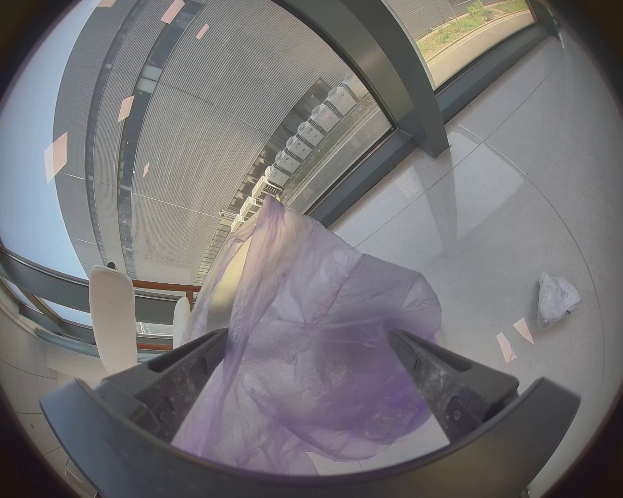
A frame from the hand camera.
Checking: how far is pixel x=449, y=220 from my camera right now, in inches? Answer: Approximately 13.2 inches.
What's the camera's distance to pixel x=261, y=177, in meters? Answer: Approximately 0.501 meters.
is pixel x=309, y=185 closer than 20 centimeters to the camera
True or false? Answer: False.
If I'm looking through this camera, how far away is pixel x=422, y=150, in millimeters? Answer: Approximately 399 millimeters.
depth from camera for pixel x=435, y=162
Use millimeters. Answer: Approximately 370 millimeters.
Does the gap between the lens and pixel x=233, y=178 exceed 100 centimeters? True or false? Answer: False.
